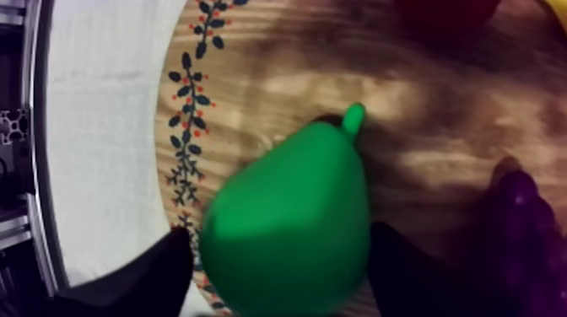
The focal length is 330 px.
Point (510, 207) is 2.7 centimeters above the tabletop.
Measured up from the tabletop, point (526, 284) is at 4.3 centimeters.
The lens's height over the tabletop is 14.4 centimeters.
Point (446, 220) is 0.0 centimeters above the tabletop.
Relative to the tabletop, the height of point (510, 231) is 3.2 centimeters.
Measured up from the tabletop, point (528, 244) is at 3.7 centimeters.
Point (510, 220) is 3.0 centimeters above the tabletop.
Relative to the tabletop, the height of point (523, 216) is 3.0 centimeters.
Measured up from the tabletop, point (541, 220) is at 3.3 centimeters.
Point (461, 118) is 0.0 centimeters above the tabletop.
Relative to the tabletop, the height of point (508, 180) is 2.0 centimeters.
